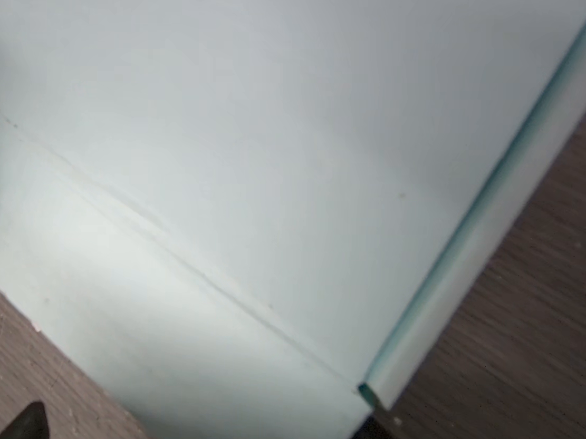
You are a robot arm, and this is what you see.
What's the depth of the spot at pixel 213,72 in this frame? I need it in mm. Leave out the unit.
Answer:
85
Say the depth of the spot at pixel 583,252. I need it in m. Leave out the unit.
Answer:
0.123
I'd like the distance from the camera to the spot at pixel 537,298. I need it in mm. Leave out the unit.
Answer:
121
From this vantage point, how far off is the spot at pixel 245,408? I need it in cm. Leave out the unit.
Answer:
7.9
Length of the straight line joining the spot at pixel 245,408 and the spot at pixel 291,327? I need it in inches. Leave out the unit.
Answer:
0.8
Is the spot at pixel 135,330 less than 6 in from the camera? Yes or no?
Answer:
yes
